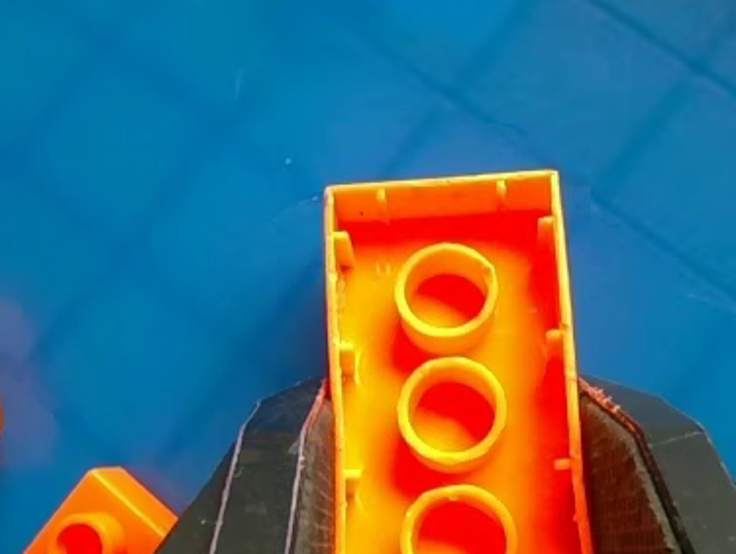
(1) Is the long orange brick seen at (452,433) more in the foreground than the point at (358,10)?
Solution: yes
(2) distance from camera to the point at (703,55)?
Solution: Maybe 11.7 centimetres.
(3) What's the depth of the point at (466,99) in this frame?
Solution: 12.2 centimetres from the camera.
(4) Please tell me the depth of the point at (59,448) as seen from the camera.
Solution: Depth: 11.7 centimetres.
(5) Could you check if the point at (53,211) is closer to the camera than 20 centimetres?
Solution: yes
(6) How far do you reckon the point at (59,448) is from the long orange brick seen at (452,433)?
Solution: They're about 6.2 centimetres apart.
